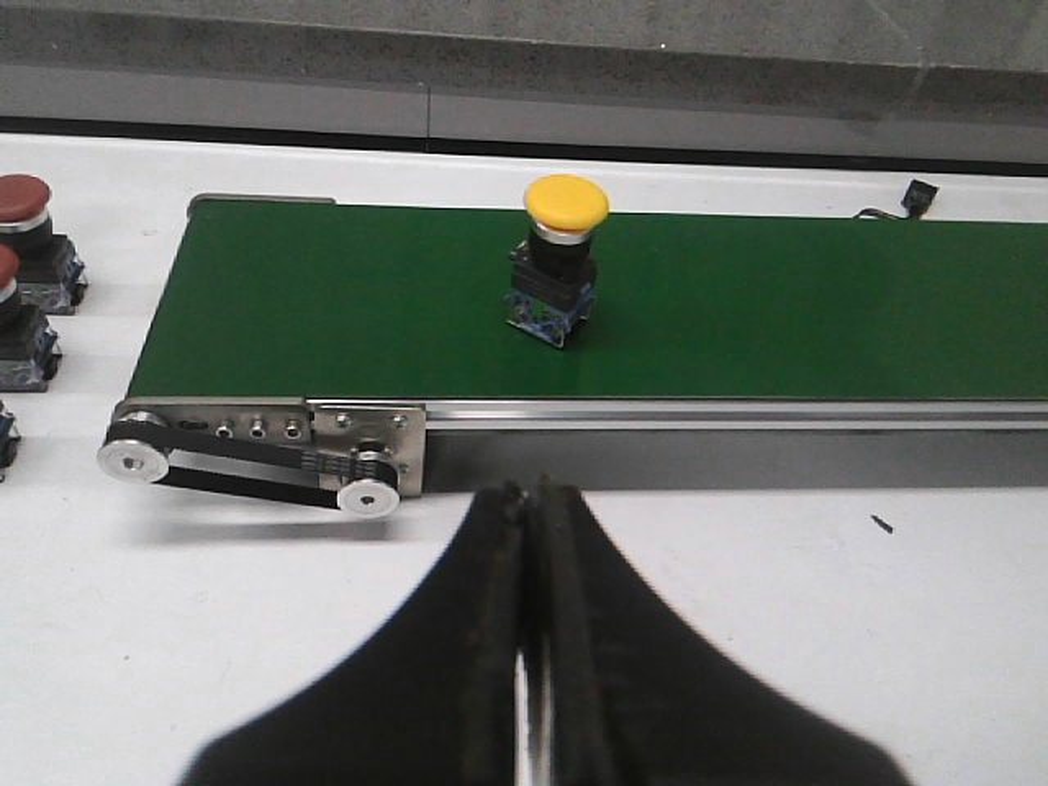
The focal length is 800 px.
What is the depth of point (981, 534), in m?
0.422
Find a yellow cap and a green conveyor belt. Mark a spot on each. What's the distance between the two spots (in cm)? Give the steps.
Yellow cap: at (569, 203), depth ≈ 34.5 cm
Green conveyor belt: at (351, 302), depth ≈ 40.1 cm
Difference in the image plane ≈ 11.2 cm
Depth difference = 40.1 - 34.5 = 5.6 cm
Straight-line distance = √(difference in the image plane² + depth difference²) = √(11.2² + 5.6²) = 12.5 cm
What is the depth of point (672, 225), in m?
0.474
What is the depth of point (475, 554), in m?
0.097
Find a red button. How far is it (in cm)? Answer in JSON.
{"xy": [23, 192], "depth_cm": 42.7}
